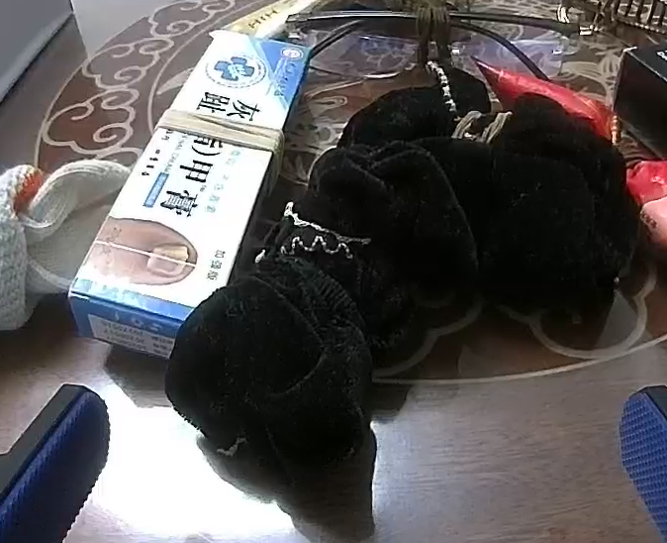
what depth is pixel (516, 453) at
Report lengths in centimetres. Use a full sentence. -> The distance from the camera to pixel (516, 453) comes out to 14.9 centimetres.
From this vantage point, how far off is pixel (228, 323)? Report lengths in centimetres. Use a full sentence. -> Pixel (228, 323) appears at a camera distance of 13.8 centimetres.
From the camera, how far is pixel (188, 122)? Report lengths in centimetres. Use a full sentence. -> The camera is separated from pixel (188, 122) by 20.7 centimetres.
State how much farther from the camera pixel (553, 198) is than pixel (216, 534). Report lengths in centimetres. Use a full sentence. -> Subtracting the depth of pixel (216, 534) from that of pixel (553, 198) gives 2.3 centimetres.
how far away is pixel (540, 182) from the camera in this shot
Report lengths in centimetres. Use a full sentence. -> The range from the camera to pixel (540, 182) is 16.5 centimetres.
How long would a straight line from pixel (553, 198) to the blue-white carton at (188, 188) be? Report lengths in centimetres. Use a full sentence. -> The distance from pixel (553, 198) to the blue-white carton at (188, 188) is 11.0 centimetres.
